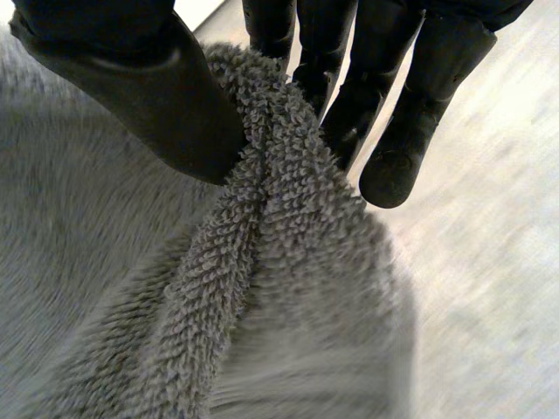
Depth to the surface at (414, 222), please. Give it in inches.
I'd say 22.9 in.
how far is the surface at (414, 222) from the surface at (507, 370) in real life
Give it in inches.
9.7 in or so.
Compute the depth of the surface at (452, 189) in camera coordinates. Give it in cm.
Somewhere near 57.6 cm.
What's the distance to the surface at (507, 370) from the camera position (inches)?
It's roughly 19.1 in from the lens.
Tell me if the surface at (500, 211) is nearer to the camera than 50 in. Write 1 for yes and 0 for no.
1
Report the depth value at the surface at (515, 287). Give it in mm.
It's roughly 510 mm from the lens.
